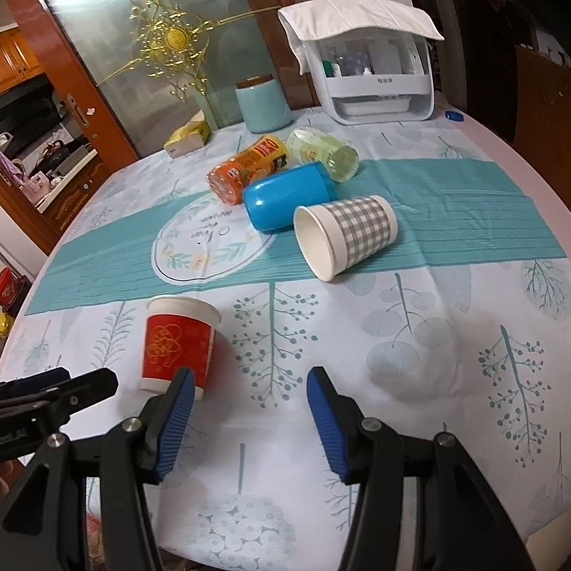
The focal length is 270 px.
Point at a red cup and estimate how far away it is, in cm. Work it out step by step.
Location: (179, 334)
Opposite edges: (144, 341), (211, 351)
Span in pixels = √((211 - 144)² + (351 - 341)²) = 68 px
Physical span ≈ 5.5 cm
Distance = focal length · physical span / span in pixels = 270 · 5.5 / 68 = 21.8 cm
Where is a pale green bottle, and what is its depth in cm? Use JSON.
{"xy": [309, 145], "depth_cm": 32.4}
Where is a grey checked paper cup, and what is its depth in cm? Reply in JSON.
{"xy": [336, 234], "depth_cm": 20.6}
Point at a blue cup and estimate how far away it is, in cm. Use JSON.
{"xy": [272, 199], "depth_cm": 28.0}
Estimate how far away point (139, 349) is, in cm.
28.3
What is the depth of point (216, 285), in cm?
29.9
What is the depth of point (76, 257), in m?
0.489
